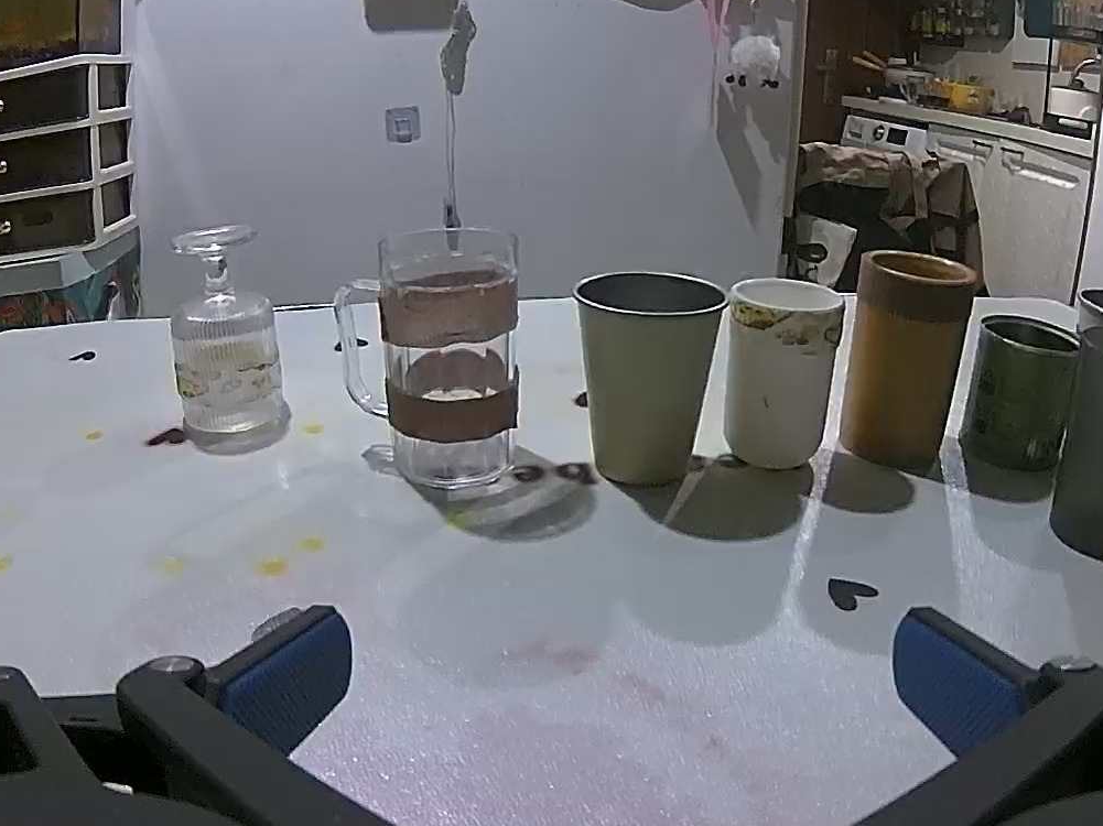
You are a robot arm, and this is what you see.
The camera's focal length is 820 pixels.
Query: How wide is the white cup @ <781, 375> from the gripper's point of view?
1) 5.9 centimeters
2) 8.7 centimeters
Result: 1
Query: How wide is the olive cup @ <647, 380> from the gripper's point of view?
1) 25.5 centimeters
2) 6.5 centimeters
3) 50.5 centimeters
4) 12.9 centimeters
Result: 2
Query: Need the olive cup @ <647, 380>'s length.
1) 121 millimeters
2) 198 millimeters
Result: 1
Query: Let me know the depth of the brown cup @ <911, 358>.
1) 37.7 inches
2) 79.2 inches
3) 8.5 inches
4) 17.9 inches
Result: 4
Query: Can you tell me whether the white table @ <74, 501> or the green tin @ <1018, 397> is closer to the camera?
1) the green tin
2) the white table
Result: 2
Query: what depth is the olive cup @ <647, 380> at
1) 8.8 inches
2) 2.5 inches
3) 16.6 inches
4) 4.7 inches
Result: 3
